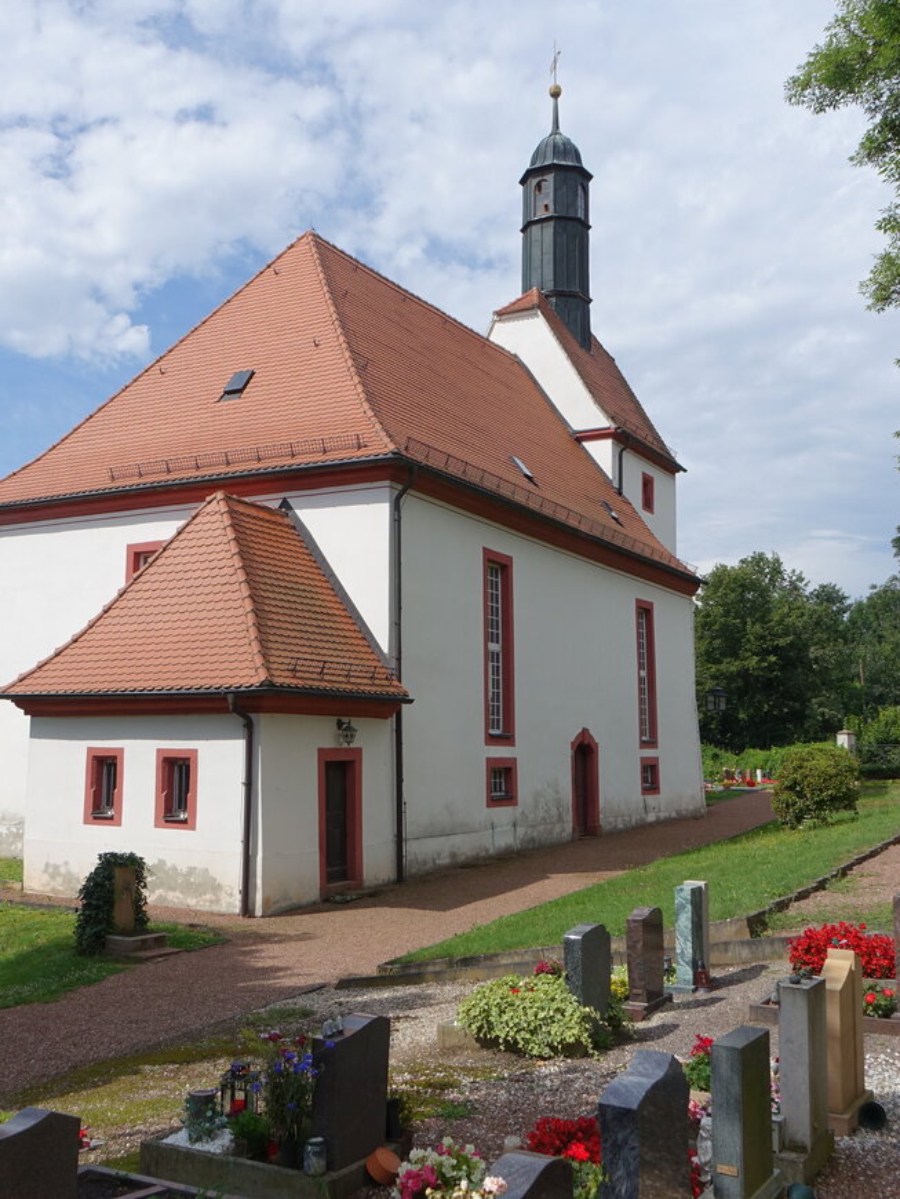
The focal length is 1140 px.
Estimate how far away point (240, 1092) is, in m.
6.24
